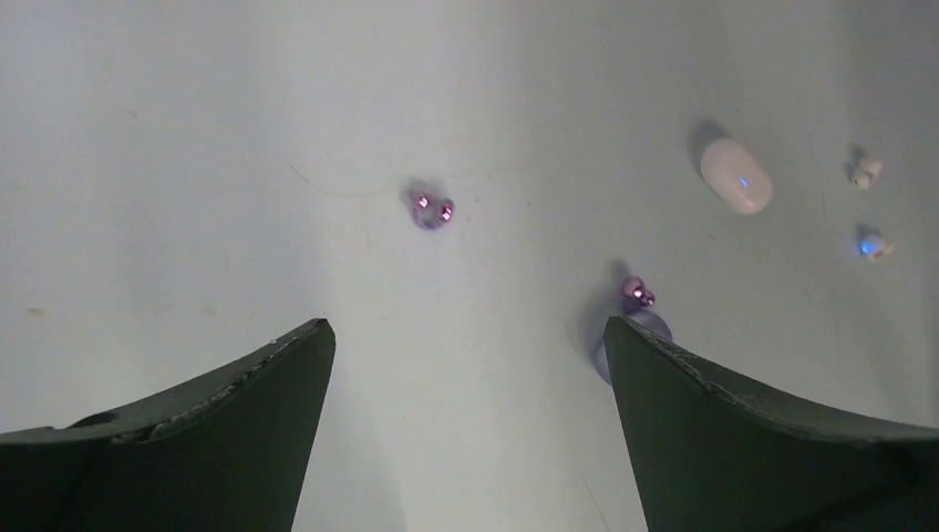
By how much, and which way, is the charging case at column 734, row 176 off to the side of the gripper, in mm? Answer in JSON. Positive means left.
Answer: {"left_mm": -206}
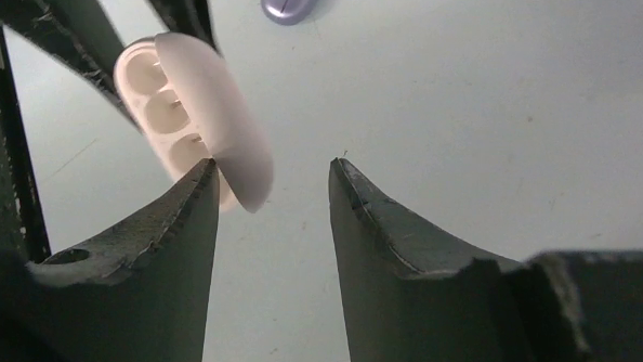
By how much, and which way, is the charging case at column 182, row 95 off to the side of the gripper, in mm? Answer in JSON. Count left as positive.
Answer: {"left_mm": 28}
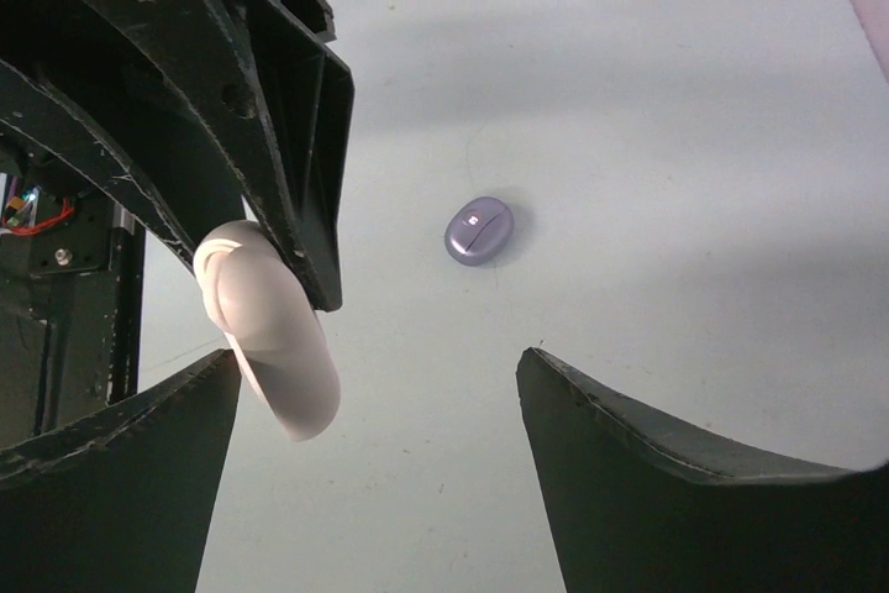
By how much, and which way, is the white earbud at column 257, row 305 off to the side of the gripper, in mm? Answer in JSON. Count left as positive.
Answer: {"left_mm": 32}
